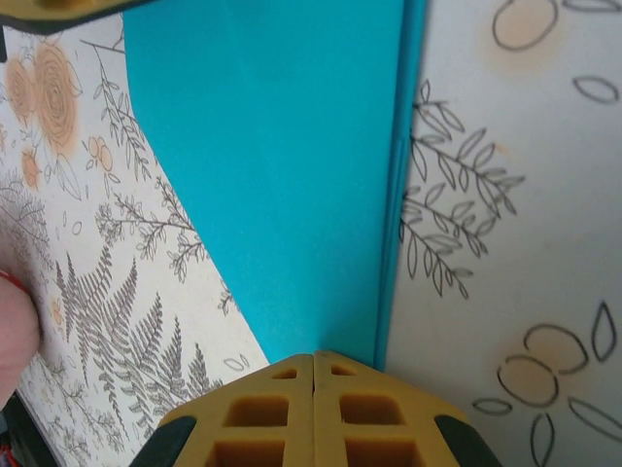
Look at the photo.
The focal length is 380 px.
In camera coordinates, the spot at x=429, y=264 has a depth of 3 inches.
From the lens, the spot at x=446, y=177 is about 3 inches away.
In this photo, of the spot at x=47, y=219 and the spot at x=323, y=295, the one closer to the camera is the spot at x=323, y=295.
Along the camera's viewing axis, the spot at x=278, y=371 is 3 inches out.
The scene depth at the spot at x=182, y=351 is 5 inches.
The distance of the spot at x=182, y=351 from the spot at x=429, y=264 is about 4 inches.
The spot at x=415, y=270 lies at roughly 3 inches from the camera.
